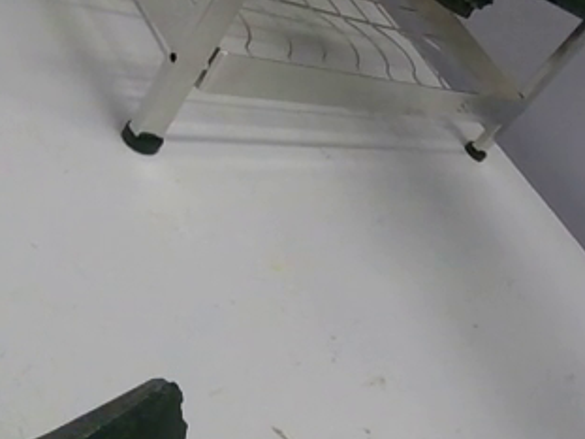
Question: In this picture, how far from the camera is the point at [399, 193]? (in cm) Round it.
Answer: approximately 60 cm

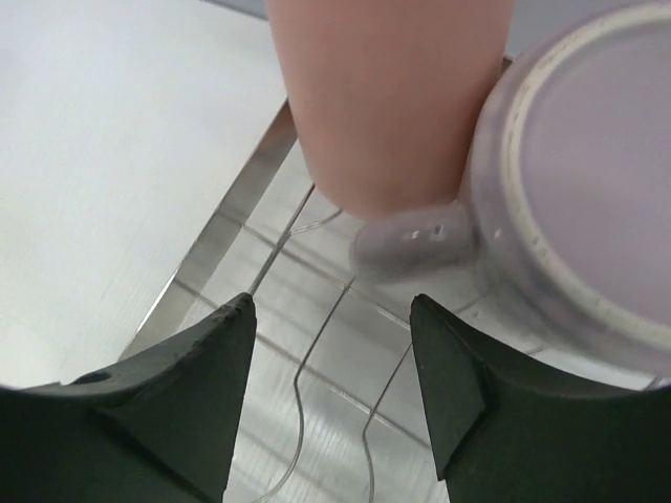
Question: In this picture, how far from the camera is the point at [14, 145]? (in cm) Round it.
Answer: approximately 29 cm

